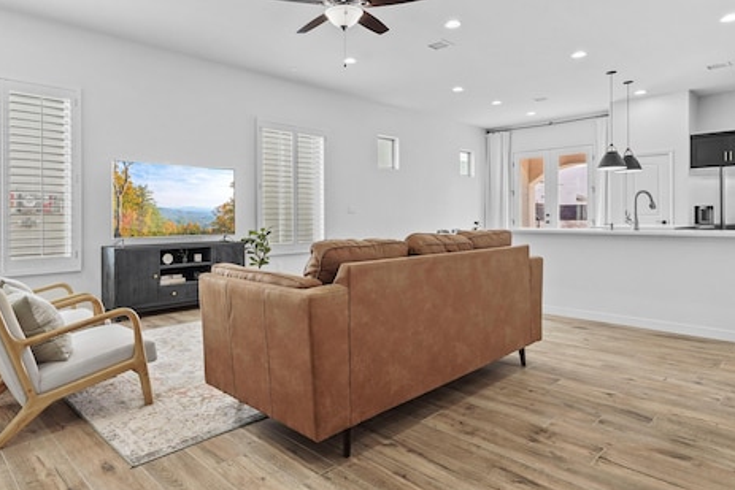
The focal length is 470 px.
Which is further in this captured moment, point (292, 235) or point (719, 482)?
point (292, 235)

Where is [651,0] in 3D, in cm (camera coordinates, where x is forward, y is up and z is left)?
(415, 216, -250)

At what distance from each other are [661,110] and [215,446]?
26.6 feet

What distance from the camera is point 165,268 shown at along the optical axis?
502cm

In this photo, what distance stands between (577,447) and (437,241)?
1.22 m

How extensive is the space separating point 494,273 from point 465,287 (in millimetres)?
355

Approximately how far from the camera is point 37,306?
2.37 m

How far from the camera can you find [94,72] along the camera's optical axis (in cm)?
469

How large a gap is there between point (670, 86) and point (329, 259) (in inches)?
277

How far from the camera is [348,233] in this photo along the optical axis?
7.46 m

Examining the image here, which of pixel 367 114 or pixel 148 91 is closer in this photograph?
pixel 148 91

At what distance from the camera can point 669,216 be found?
7608 mm

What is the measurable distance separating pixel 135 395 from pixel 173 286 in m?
2.35

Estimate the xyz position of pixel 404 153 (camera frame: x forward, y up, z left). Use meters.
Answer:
(8.37, 1.65, -0.63)

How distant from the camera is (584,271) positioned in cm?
523

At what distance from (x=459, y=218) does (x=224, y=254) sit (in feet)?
17.9

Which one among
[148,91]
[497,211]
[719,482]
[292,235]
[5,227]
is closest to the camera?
[719,482]

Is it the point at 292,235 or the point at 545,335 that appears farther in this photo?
the point at 292,235

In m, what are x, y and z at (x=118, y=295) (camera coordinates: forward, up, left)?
(4.65, -0.49, 2.48)

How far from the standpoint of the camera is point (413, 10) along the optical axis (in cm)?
428

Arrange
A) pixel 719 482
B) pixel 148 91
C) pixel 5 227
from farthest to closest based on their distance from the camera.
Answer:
pixel 148 91, pixel 5 227, pixel 719 482

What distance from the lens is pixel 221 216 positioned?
5748 millimetres

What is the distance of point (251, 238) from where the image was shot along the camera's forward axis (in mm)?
6055
